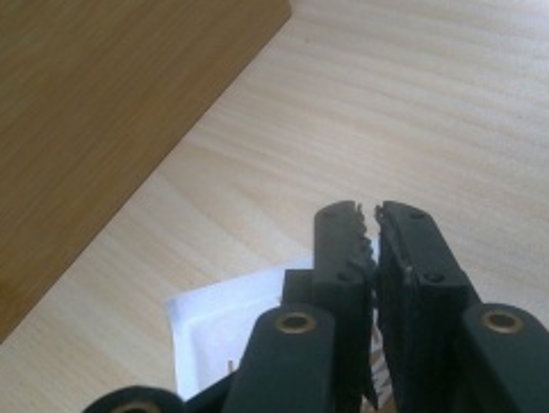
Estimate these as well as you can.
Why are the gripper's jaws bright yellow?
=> The gripper's jaws aren't yellow; they are black.
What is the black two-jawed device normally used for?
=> It is used for gripping and holding objects.
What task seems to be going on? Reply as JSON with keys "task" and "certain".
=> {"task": "positioning a gripper over a white item on a wooden surface", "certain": false}
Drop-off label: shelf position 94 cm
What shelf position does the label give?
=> 94 cm
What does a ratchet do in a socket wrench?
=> It lets the handle swing back freely while turning the fastener in only one direction.
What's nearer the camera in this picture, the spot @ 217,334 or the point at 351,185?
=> The spot @ 217,334.
